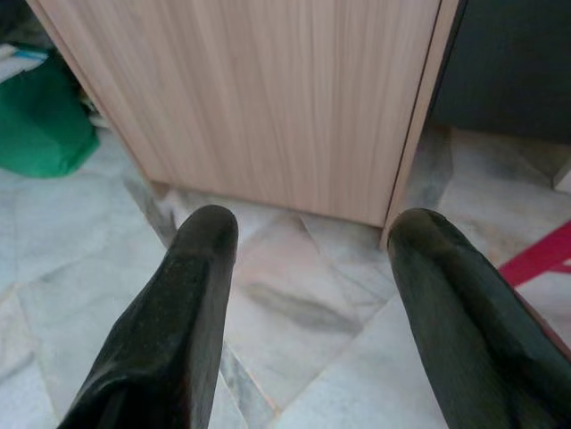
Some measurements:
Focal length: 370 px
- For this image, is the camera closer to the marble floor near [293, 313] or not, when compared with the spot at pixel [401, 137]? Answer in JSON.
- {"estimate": false}
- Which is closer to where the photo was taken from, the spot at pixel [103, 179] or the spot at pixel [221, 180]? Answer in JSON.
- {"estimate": "spot at pixel [221, 180]"}
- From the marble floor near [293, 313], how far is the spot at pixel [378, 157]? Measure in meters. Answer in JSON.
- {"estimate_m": 0.361}
